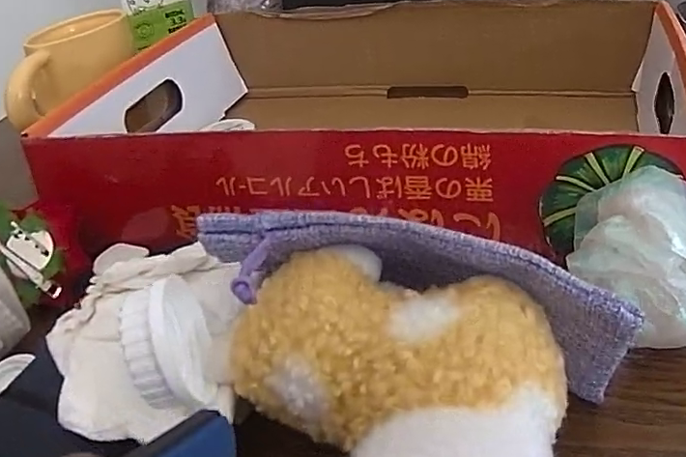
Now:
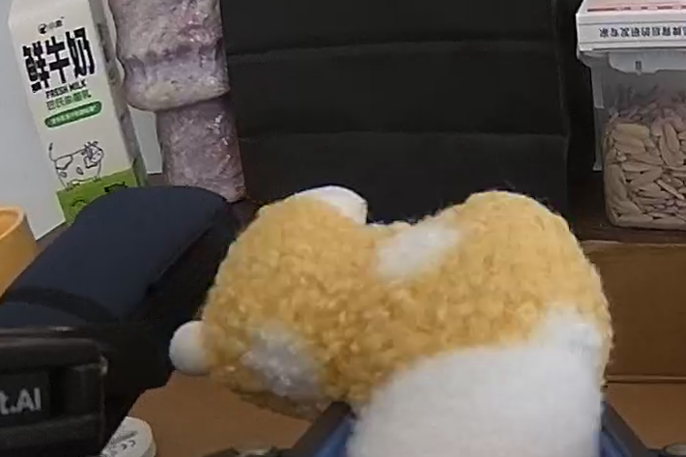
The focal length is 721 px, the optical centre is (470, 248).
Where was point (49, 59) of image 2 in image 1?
out of view
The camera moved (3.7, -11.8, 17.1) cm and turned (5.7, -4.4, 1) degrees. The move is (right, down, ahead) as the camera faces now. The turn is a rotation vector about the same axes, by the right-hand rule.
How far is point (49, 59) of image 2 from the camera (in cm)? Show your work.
In image 1: out of view, so can't triangulate
Depth by eye ≈ 48.3 cm
